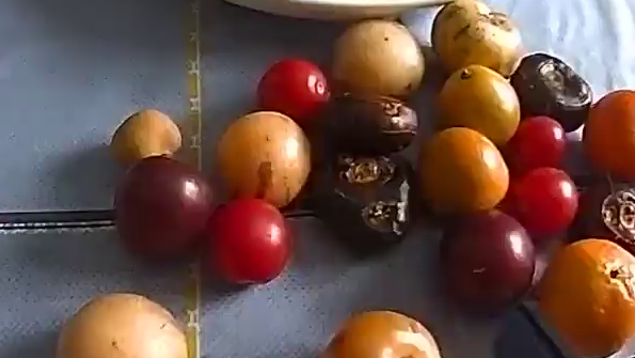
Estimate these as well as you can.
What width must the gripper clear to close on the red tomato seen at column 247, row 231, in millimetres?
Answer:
~30 millimetres.
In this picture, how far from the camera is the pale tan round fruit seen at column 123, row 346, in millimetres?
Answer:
~205 millimetres.
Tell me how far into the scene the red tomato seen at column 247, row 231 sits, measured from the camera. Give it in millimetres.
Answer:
~235 millimetres.
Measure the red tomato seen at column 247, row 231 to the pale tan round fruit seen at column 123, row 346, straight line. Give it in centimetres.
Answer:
~6.1 centimetres.
